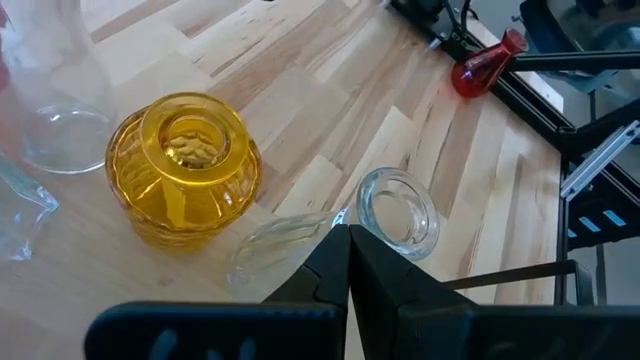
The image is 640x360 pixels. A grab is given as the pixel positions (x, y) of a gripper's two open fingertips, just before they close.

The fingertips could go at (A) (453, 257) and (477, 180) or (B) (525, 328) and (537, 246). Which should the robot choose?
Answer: B

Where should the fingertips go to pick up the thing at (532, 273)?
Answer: [[518, 238], [550, 330]]

